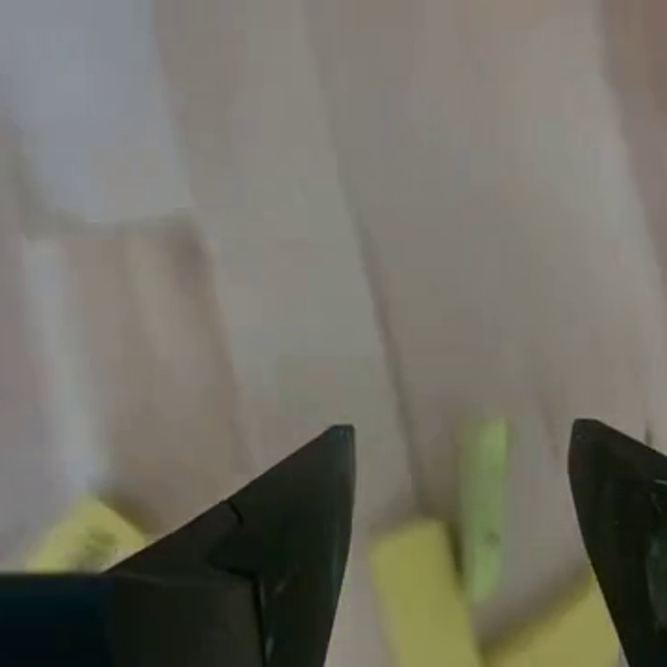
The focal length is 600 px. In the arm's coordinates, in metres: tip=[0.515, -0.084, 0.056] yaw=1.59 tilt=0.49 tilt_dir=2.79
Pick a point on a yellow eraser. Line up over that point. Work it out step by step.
Yellow eraser: pixel (417, 584)
Going straight down, the gripper lands at: (408, 429)
Offset right in the picture ≈ 0.001 m
Offset up in the picture ≈ -0.042 m
Picture right, in the arm's axes = (cos(yaw), sin(yaw)) = (cos(1.59), sin(1.59)) = (-0.019, 1.000)
Picture up, in the arm's axes = (-sin(yaw), cos(yaw)) = (-1.000, -0.019)
Move = offset right * picture right + offset up * picture up = 0.001 * (-0.019, 1.000) + (-0.042) * (-1.000, -0.019) = (0.042, 0.002) m
Target = tip + move = (0.515, -0.084) + (0.042, 0.002) = (0.557, -0.082) m
Distance to move = sqrt(0.042^2 + 0.002^2) = 0.042 m
Lined up to begin with (within 0.02 m)? 0.042 >= 0.02, so no
